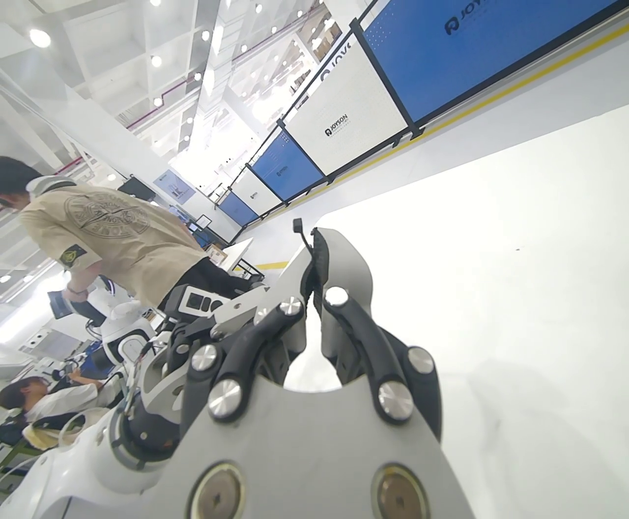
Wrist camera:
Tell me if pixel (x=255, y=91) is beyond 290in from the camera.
No.

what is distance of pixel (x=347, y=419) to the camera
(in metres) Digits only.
0.057

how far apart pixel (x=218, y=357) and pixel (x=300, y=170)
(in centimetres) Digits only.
327.3

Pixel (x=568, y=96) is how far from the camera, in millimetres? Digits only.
1188

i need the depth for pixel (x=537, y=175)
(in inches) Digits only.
11.6

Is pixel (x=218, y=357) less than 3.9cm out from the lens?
No.

